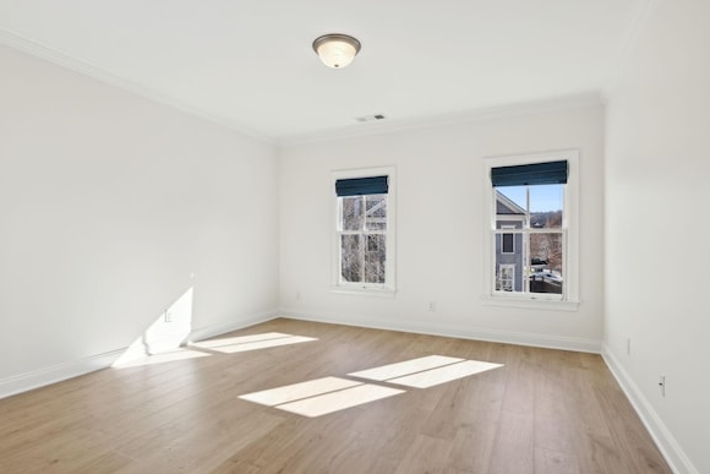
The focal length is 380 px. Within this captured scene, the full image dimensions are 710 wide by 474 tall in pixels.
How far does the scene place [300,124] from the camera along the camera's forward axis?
5.15m

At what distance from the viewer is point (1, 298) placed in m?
2.83

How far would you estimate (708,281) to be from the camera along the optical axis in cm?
176

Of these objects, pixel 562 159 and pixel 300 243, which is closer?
pixel 562 159

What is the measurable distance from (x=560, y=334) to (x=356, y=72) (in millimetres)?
3530

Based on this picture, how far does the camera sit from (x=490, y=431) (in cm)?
246

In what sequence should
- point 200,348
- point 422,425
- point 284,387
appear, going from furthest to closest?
point 200,348 > point 284,387 > point 422,425

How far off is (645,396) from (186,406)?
3.19m

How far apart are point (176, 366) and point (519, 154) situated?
4339 millimetres

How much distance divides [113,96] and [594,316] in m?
5.38

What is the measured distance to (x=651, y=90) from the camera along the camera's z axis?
2551 mm

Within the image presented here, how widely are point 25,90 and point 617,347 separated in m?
5.41

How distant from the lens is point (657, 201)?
2.39 metres

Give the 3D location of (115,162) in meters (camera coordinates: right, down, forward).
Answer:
(-2.31, -0.72, 3.64)

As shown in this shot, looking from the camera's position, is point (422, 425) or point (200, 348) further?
point (200, 348)

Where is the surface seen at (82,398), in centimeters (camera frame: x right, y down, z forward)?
(-208, 123, 286)

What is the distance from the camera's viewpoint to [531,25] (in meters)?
2.82

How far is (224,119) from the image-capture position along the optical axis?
16.0ft

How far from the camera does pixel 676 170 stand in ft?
6.96

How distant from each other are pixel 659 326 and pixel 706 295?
704 millimetres

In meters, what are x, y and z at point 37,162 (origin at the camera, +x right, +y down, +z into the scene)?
(-2.59, -0.61, 3.06)

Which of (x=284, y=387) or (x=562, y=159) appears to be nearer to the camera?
(x=284, y=387)

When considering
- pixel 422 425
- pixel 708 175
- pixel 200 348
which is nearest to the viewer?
pixel 708 175
